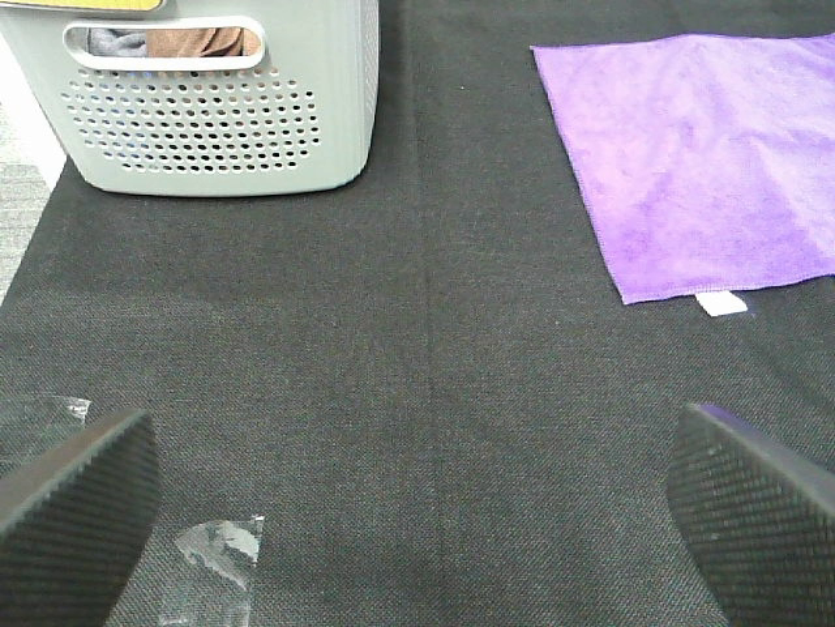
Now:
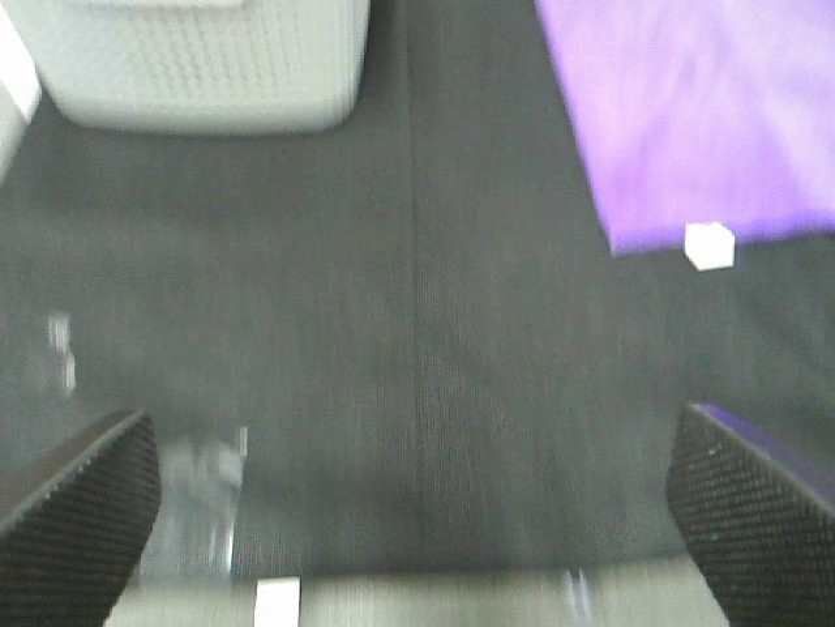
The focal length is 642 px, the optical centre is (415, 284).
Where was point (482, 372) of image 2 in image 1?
[501, 442]
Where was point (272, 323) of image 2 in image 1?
[289, 399]
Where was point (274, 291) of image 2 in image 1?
[292, 370]
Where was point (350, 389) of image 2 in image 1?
[367, 461]
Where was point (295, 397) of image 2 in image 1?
[311, 470]
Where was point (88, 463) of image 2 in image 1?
on the gripper
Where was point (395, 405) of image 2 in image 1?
[414, 476]
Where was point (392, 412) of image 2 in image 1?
[410, 482]
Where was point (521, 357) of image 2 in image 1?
[539, 426]
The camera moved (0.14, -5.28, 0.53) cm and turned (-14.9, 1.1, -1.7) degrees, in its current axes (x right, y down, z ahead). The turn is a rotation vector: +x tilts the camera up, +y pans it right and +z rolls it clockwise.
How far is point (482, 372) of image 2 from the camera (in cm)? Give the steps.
Match in image 1: (501, 442)
Lens distortion: small
Corrected for the turn = (501, 442) rotated by (14.9, -1.1, 1.7) degrees = (484, 274)
Parallax in y = 274 - 372 = -98 px
Pixels from centre = 274 - 284 = -10 px
Depth = (focal length · move down - pixels from centre · move ahead) / parallax = (642 · (-5.28) - (-10) · 0.53) / (-98) = (-3389.76 - (-5.3)) / (-98) = -3384.46 / (-98) = 34.5 cm
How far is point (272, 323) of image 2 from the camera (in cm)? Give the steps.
Match in image 1: (289, 399)
Lens distortion: small
Corrected for the turn = (289, 399) rotated by (14.9, -1.1, 1.7) degrees = (277, 227)
Parallax in y = 227 - 323 = -96 px
Pixels from centre = 227 - 284 = -57 px
Depth = (focal length · move down - pixels from centre · move ahead) / parallax = (642 · (-5.28) - (-57) · 0.53) / (-96) = (-3389.76 - (-30.21)) / (-96) = -3359.55 / (-96) = 35.0 cm
